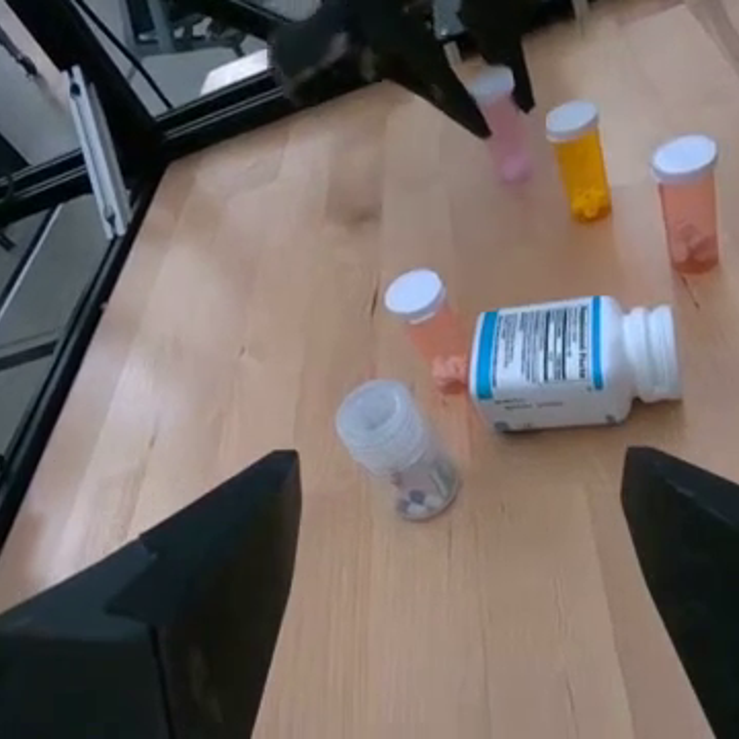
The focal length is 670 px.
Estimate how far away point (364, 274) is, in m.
0.421
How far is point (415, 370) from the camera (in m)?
0.348
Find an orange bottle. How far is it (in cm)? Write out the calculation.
Pixel: (581, 159)
Edge pixels: (568, 104), (588, 221)
Apparent span = √((588 − 568)² + (221 − 104)²) = 119 px
Physical span ≈ 6.4 cm
Depth = focal length × physical span ÷ apparent span = 670 × 6.4 ÷ 119 = 36.0 cm
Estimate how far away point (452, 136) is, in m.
0.490
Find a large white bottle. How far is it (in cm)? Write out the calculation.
Pixel: (567, 364)
Edge pixels: (468, 369), (679, 355)
Apparent span = √((679 − 468)² + (369 − 355)²) = 211 px
Physical span ≈ 8.4 cm
Depth = focal length × physical span ÷ apparent span = 670 × 8.4 ÷ 211 = 26.7 cm
